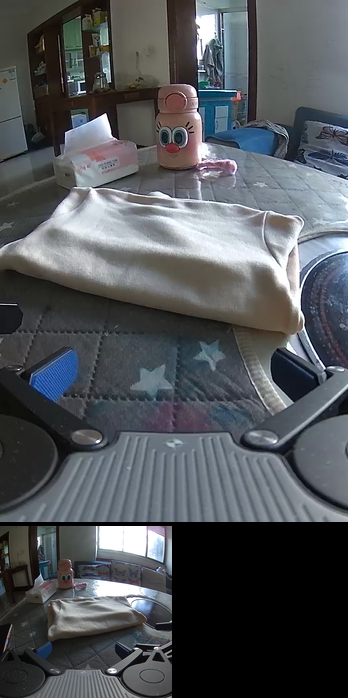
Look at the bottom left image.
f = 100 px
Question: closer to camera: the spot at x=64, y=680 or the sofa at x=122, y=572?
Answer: The spot at x=64, y=680

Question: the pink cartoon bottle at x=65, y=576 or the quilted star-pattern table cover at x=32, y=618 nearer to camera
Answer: The quilted star-pattern table cover

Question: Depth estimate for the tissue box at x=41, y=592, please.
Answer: About 33.8 cm

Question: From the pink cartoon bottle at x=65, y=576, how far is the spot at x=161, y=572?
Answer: About 223.7 cm

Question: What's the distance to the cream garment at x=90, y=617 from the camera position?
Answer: About 25.4 cm

